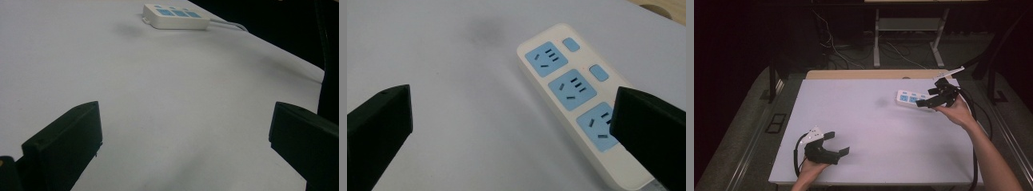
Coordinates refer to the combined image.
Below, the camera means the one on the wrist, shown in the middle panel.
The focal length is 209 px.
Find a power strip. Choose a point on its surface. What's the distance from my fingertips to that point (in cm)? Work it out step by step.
Where the fingertips would meet: pixel (505, 87), depth ≈ 11.2 cm
Power strip: pixel (575, 90), depth ≈ 19.8 cm
Forward = object depth − fingertip depth = 19.8 − 11.2 = 8.6 cm
Right of the fingertips ≈ 7.3 cm
Down from the fingertips ≈ 0.8 cm
Total distance = √(forward² + right² + down²) = √(8.6² + 7.3² + 0.8²) = 11.3 cm
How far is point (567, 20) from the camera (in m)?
0.274
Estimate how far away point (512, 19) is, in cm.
28.9
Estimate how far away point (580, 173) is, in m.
0.190
